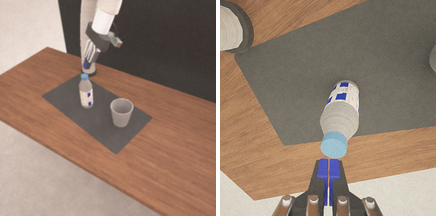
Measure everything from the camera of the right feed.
The distance separating the bottle from the fingertips is 72 millimeters.
